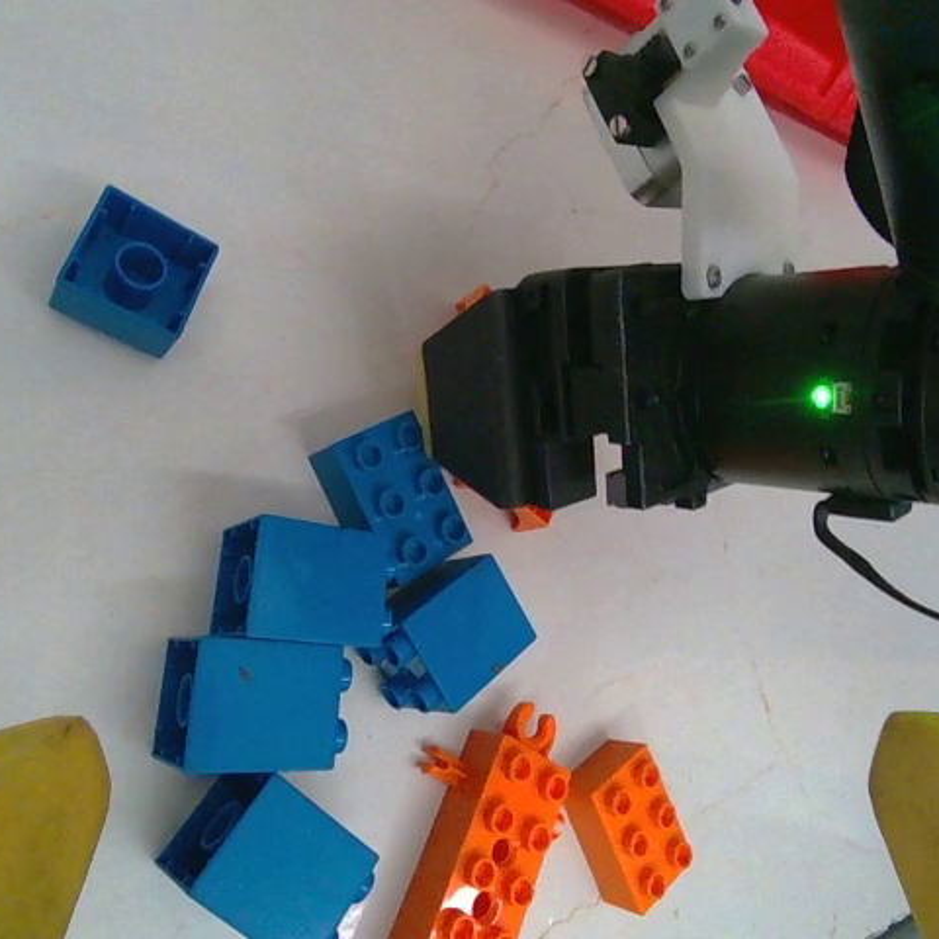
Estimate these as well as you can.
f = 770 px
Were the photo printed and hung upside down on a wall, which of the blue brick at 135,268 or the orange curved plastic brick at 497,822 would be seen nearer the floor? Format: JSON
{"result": "the blue brick"}
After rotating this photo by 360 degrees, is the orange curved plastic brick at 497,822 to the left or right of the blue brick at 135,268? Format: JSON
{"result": "right"}
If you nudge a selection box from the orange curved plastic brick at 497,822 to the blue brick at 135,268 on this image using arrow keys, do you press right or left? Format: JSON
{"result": "left"}
